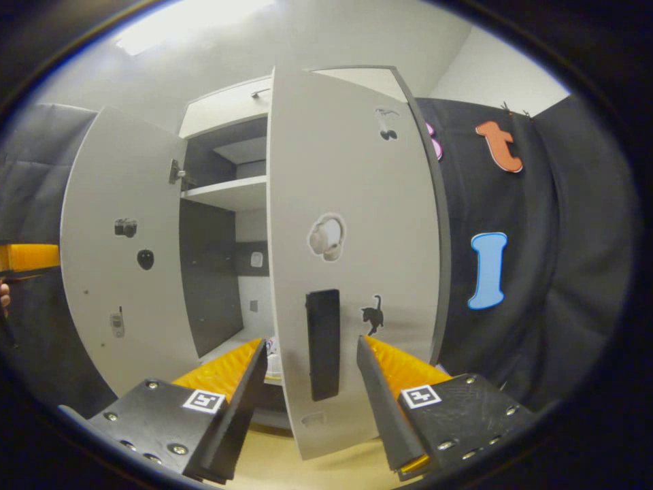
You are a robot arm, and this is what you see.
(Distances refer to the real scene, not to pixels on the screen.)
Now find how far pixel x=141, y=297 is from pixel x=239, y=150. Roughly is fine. Approximately 19 inches.
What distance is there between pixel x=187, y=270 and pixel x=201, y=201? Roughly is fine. I get 7 inches.
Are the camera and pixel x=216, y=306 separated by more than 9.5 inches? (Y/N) Y
